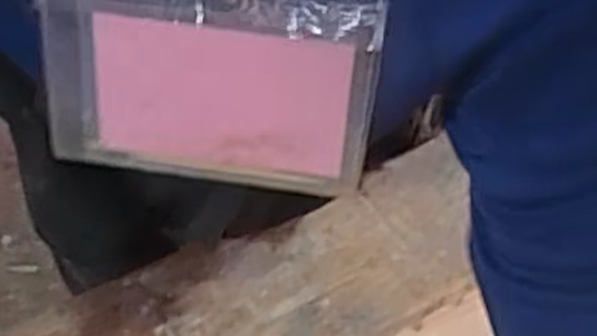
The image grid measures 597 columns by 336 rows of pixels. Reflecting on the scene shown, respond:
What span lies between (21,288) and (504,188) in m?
1.313

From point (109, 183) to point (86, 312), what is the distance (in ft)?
0.352

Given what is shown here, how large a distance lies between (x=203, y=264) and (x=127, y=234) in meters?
0.075

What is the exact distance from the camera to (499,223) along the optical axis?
29.4 cm

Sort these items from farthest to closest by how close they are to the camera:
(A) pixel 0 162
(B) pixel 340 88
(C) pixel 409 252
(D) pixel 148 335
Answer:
1. (A) pixel 0 162
2. (C) pixel 409 252
3. (D) pixel 148 335
4. (B) pixel 340 88

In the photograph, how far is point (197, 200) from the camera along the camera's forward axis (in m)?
0.696

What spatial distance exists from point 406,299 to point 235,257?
0.485ft

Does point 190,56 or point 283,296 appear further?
point 283,296

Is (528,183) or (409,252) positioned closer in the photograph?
(528,183)

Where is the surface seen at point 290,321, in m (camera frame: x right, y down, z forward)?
(-0.007, 0.125, 0.747)

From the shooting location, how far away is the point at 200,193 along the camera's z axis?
695mm

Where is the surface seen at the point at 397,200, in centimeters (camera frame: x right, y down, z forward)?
(8.9, 2.9, 83.5)

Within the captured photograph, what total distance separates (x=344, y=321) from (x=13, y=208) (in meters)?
0.930

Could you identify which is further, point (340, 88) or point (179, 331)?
point (179, 331)

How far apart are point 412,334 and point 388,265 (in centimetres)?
11.7

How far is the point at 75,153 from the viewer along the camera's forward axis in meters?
0.296

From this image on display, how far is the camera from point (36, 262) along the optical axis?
1.462 m

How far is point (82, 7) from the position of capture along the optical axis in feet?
0.865

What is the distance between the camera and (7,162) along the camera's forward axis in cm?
153.9

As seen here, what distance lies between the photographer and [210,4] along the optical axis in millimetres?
261

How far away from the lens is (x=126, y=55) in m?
0.274

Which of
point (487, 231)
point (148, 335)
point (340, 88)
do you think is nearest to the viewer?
point (340, 88)

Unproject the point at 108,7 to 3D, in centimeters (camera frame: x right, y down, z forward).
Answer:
(-5.6, -4.7, 26.4)
